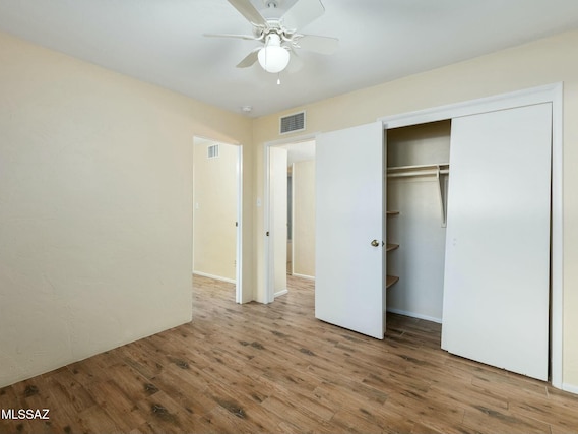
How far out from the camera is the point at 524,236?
2136 millimetres

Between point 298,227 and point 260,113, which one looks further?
point 298,227

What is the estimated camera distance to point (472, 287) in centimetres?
236

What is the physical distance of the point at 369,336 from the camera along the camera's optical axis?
280 centimetres

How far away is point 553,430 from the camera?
5.32ft

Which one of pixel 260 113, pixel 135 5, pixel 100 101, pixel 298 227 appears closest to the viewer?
pixel 135 5

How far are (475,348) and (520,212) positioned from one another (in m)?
1.16

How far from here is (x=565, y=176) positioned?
1980mm

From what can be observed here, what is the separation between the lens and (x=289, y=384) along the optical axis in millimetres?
2016

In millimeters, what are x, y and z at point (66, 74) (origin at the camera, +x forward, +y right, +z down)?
(2207, -1783, -1140)

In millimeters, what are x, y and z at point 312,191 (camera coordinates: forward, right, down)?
(5178, 428, -474)

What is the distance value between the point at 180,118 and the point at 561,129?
3.28 m

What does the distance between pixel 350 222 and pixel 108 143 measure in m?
2.40

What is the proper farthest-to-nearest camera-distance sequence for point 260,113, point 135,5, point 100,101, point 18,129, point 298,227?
point 298,227, point 260,113, point 100,101, point 18,129, point 135,5

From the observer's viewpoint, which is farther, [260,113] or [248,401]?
[260,113]

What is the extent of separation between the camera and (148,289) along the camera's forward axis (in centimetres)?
278

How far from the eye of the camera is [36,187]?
6.82 feet

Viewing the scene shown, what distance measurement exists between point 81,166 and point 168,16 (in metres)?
1.39

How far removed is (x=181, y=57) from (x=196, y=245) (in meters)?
3.69

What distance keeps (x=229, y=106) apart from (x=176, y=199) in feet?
4.20

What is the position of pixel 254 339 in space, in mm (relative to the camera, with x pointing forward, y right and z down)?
(2705, -338, 1193)

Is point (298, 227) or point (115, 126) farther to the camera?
point (298, 227)

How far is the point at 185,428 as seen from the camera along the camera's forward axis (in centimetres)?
161
